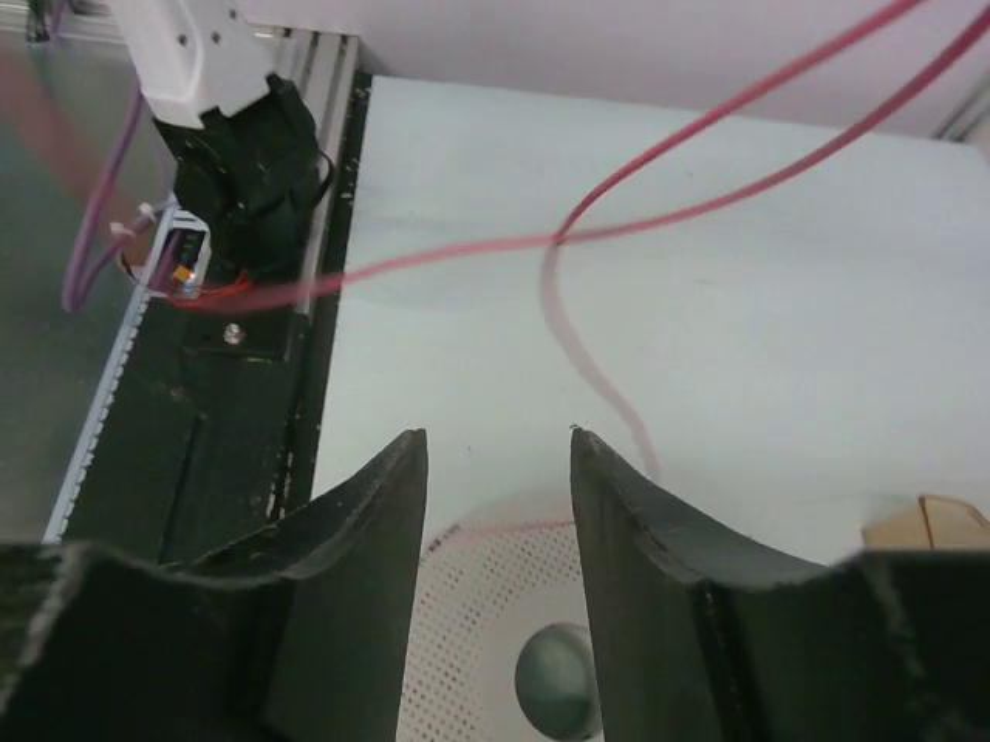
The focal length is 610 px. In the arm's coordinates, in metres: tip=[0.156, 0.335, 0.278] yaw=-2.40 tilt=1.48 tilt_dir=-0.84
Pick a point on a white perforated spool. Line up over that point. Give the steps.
White perforated spool: at (500, 578)
Spot straight below the gripper: (442, 614)
Gap right in the picture: about 0.030 m
Gap up in the picture: about 0.020 m
Picture right, in the arm's axes = (cos(yaw), sin(yaw)) = (cos(-2.40), sin(-2.40)) = (-0.737, -0.675)
Picture up, in the arm's axes = (-sin(yaw), cos(yaw)) = (0.675, -0.737)
Move = gap right * picture right + gap up * picture up = 0.030 * (-0.737, -0.675) + 0.020 * (0.675, -0.737) = (-0.009, -0.035) m
Target = tip + move = (0.156, 0.335) + (-0.009, -0.035) = (0.147, 0.300) m
Distance to move = sqrt((-0.009)^2 + (-0.035)^2) = 0.036 m
Lined up before the move (within 0.02 m)? 0.036 >= 0.02, so no
